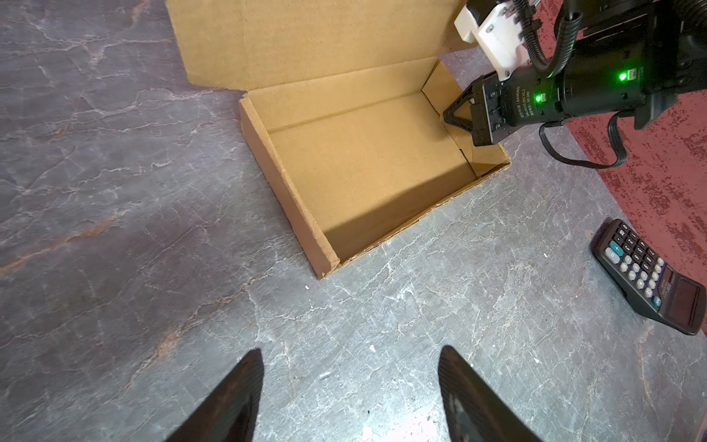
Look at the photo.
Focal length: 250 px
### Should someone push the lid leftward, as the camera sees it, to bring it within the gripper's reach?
no

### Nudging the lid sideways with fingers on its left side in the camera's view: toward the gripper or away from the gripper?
toward the gripper

